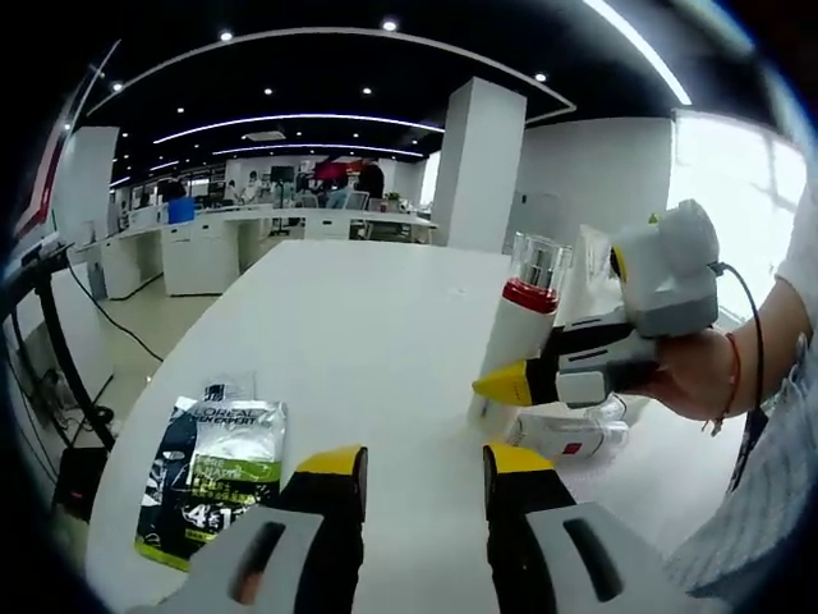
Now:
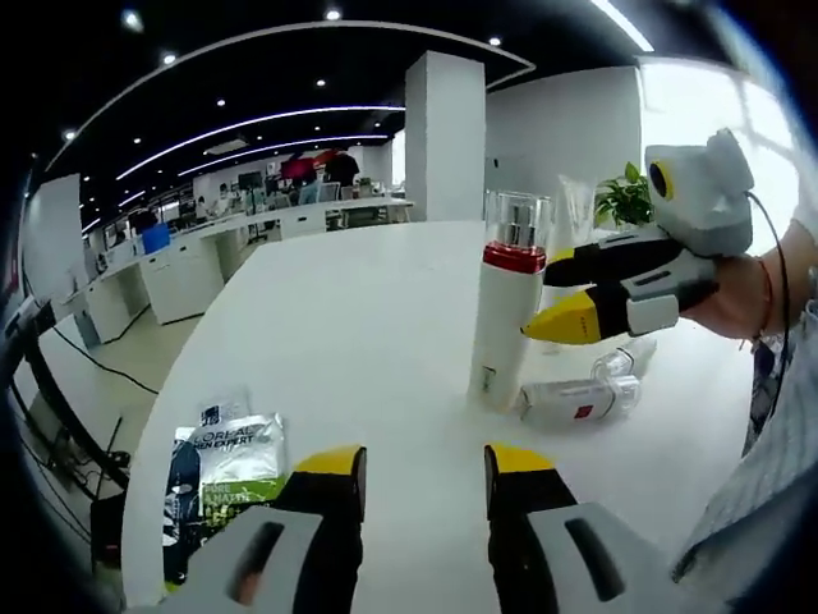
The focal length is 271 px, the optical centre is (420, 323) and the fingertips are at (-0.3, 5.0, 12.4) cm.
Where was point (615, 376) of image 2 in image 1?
[606, 420]
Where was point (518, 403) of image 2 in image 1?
[513, 431]
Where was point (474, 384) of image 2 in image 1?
[474, 407]
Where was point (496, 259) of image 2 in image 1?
[514, 295]
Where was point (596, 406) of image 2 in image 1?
[584, 444]
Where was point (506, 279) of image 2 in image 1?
[521, 315]
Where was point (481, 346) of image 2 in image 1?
[487, 373]
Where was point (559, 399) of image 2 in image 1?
[550, 433]
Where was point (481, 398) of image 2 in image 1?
[479, 421]
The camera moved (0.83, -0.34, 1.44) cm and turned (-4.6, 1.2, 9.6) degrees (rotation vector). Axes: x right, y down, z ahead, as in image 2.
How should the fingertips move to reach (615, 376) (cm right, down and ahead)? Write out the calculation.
In image 1: (606, 420)
Lens distortion: too large to triangulate
Depth ≈ 20.4 cm
Right of the camera ≈ 18.4 cm
Down from the camera ≈ 5.1 cm
Offset = (right, down, depth) - fingertips = (18.4, 5.1, 20.4) - (-0.3, 5.0, 12.4) = (18.7, 0.1, 8.0) cm
Would closing now pinch that exact spot? no
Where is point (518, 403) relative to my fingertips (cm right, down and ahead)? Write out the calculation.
In image 1: (513, 431)
Lens distortion: too large to triangulate
Depth ≈ 20.8 cm
Right of the camera ≈ 8.1 cm
Down from the camera ≈ 6.7 cm
Offset = (right, down, depth) - fingertips = (8.1, 6.7, 20.8) - (-0.3, 5.0, 12.4) = (8.4, 1.7, 8.4) cm
Would closing now pinch that exact spot? no
